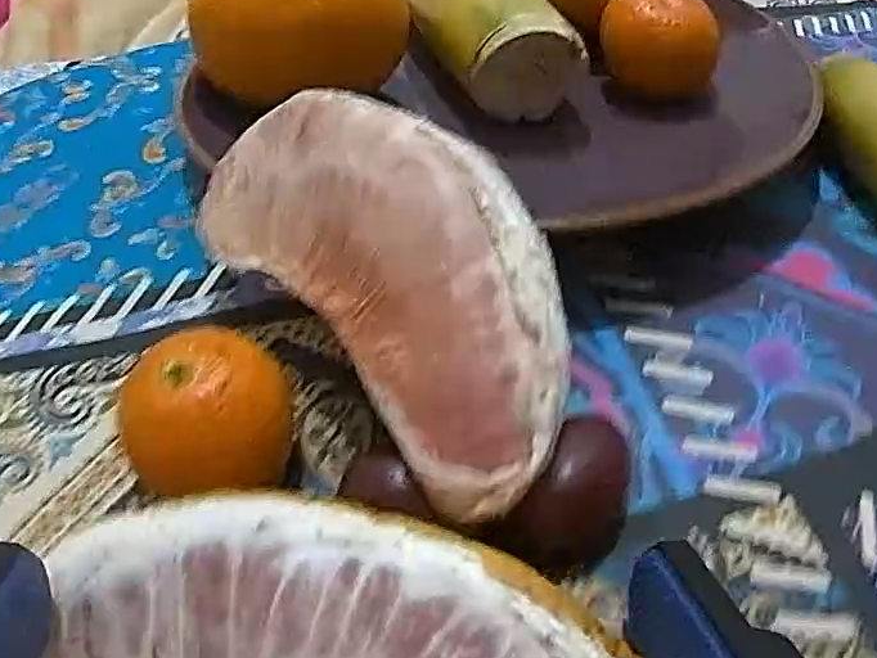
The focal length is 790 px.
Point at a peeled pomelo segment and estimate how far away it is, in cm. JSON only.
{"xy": [391, 224], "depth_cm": 13.9}
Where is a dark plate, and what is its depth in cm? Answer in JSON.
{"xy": [612, 160], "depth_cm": 19.9}
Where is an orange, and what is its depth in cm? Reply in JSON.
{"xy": [291, 9], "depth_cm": 19.9}
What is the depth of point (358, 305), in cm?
13.9
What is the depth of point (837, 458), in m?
0.130
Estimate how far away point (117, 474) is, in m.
0.154
